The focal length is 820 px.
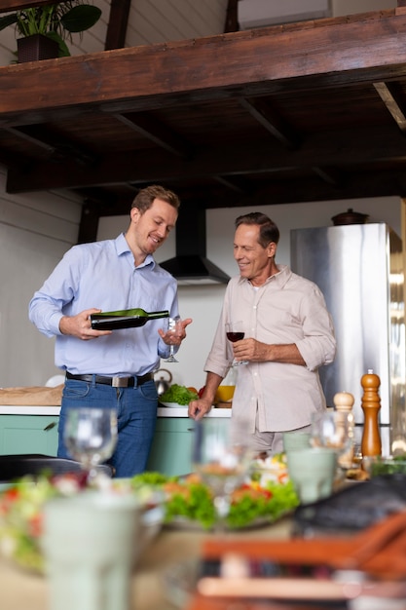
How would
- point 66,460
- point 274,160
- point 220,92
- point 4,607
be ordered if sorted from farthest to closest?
point 274,160
point 220,92
point 66,460
point 4,607

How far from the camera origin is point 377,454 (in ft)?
7.39

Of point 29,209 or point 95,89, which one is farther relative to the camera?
point 29,209

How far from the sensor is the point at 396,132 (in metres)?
5.02

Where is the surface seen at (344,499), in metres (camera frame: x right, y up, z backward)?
(0.19, -0.26, -1.11)

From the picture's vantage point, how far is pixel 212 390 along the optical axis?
3.30 metres

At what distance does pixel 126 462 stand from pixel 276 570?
2.57 metres

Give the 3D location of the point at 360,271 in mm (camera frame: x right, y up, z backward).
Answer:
(1074, 229, -5578)

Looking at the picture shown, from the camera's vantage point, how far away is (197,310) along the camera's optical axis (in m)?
6.75

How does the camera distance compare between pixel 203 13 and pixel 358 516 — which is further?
pixel 203 13

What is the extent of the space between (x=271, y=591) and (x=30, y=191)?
5628 mm

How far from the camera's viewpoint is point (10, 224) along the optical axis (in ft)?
19.9

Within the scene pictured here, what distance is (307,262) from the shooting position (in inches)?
225

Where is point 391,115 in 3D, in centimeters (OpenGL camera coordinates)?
(107, 107, -464)

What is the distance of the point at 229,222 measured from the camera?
6.73 metres

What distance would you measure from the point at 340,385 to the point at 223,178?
5.94 ft

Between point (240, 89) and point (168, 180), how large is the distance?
247cm

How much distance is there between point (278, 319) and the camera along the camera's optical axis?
125 inches

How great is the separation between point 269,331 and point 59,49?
217 cm

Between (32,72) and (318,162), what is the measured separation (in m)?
2.08

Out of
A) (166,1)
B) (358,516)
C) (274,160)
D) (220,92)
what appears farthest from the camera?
(166,1)

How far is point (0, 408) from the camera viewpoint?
3949mm

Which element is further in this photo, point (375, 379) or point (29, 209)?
point (29, 209)
